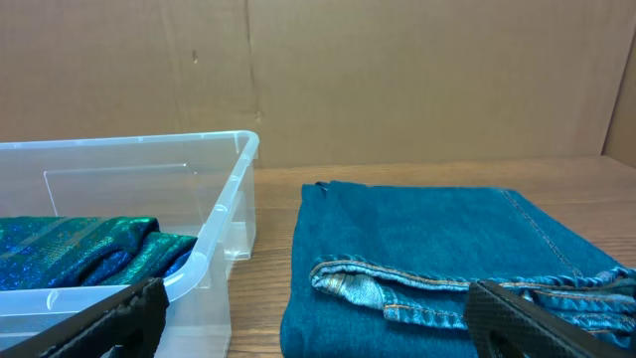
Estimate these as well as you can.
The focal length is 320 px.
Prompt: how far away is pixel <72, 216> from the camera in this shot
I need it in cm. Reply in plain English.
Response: The photo places pixel <72, 216> at a depth of 44.8 cm.

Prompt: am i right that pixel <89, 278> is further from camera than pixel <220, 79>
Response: No.

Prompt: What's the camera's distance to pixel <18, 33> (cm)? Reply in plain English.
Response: The z-distance from the camera to pixel <18, 33> is 54.9 cm.

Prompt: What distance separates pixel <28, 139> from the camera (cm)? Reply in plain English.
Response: The z-distance from the camera to pixel <28, 139> is 62.6 cm.

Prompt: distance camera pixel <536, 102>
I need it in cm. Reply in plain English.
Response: Pixel <536, 102> appears at a camera distance of 59.6 cm.

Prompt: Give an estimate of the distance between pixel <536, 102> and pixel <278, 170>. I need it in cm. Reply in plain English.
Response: The vector from pixel <536, 102> to pixel <278, 170> has a length of 50.0 cm.

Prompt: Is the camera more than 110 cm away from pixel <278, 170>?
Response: No.

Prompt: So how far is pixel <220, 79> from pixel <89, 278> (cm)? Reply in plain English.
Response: Straight-line distance, pixel <220, 79> to pixel <89, 278>: 40.0 cm.

